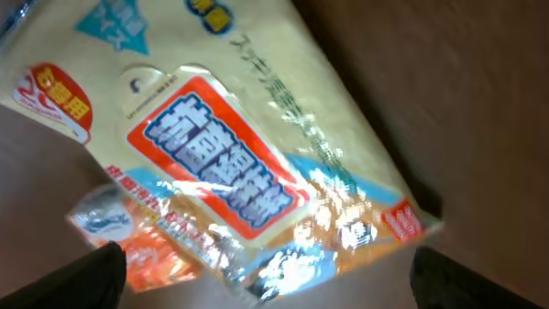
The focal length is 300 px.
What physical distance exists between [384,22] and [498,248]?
0.530ft

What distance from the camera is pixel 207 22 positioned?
110mm

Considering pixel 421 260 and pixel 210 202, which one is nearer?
pixel 421 260

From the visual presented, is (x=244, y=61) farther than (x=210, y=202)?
No

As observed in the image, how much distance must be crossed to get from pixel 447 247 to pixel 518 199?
0.161 feet

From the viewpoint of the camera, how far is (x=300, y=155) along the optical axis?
142 millimetres

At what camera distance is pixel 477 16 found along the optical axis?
0.130m

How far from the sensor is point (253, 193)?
150 mm

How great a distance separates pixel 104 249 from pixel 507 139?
0.188 meters

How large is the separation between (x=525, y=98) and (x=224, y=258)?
0.580ft

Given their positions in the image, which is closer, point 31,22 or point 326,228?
point 31,22

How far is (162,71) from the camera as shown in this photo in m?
0.113

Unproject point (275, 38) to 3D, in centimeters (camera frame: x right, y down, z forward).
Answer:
(0.0, -4.6, 11.7)

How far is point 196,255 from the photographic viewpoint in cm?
17.3

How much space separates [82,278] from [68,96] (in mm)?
74

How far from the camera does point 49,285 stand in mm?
64

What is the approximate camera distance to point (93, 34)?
0.106m

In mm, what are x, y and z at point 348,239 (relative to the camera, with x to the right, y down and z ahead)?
(42, 48, 170)

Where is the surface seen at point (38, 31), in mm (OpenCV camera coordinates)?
(-89, -46, 108)

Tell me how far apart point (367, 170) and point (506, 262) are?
133mm

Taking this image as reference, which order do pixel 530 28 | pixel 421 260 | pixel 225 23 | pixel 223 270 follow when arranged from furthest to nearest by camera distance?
pixel 223 270, pixel 530 28, pixel 225 23, pixel 421 260

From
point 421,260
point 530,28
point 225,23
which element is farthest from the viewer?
point 530,28

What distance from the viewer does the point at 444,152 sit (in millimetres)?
163
